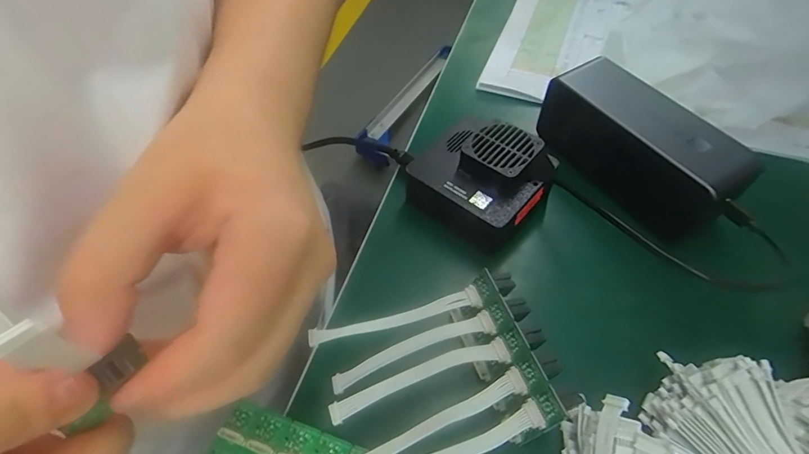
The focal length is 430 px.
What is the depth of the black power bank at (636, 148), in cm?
28.4
